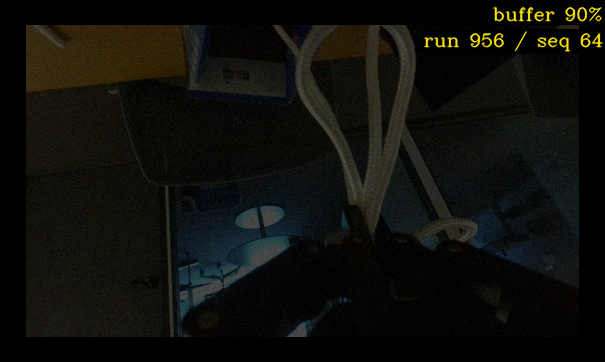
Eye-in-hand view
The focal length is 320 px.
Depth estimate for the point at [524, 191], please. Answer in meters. 3.43 metres
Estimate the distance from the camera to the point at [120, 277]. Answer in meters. 2.03 metres
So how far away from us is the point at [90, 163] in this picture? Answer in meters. 2.34 metres
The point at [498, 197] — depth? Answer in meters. 3.74 metres
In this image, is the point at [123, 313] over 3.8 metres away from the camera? no
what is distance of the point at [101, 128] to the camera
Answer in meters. 2.08 metres
